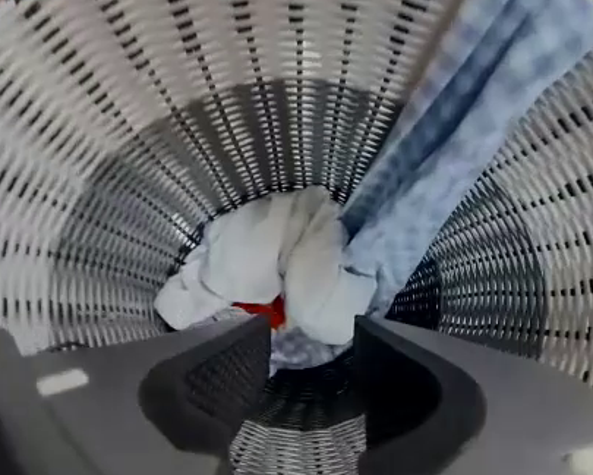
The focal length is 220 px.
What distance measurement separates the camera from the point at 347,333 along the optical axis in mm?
231

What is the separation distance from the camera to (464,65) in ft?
0.263

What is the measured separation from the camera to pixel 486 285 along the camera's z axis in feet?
0.624

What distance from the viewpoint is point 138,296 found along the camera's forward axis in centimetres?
22.9

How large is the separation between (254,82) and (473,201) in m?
0.245

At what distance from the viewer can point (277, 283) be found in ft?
0.843

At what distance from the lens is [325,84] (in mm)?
166

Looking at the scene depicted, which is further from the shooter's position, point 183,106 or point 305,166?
point 305,166

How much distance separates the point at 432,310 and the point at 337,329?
0.448 feet

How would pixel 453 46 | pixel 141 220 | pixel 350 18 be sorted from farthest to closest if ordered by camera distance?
pixel 141 220 → pixel 350 18 → pixel 453 46

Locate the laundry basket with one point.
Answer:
(63, 107)

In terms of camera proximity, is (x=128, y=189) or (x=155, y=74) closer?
(x=155, y=74)

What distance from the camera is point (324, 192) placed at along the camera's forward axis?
27.1cm

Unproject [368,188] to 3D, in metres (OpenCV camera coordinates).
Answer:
(0.071, -0.048, 0.208)

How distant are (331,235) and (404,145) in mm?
134

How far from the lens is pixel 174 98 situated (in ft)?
0.504

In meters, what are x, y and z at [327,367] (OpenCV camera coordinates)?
(0.042, 0.189, 0.300)

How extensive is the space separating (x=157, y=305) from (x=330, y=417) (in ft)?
0.766
